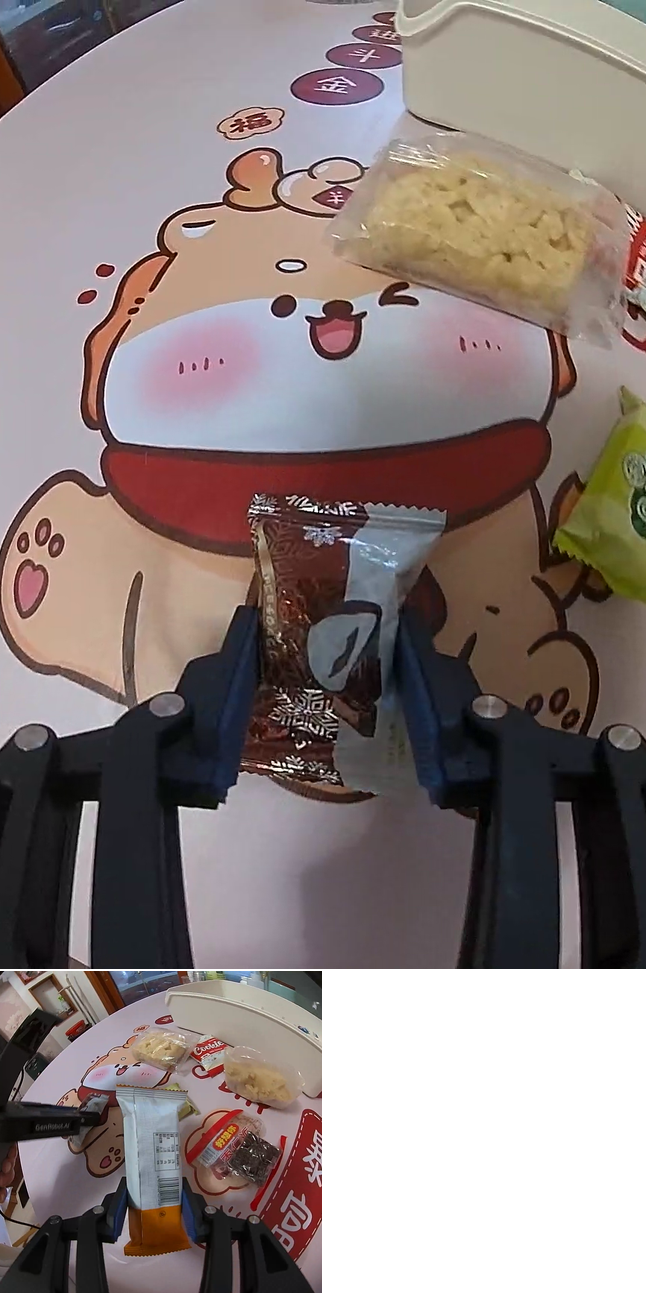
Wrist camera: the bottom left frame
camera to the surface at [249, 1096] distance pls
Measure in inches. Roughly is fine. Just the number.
6
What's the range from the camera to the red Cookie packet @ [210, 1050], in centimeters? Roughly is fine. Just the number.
19
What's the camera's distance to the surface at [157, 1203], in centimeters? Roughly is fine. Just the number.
9
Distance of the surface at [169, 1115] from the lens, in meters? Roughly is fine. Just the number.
0.11
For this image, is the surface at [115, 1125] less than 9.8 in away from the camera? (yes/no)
Yes.
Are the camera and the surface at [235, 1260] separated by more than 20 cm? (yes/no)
No.
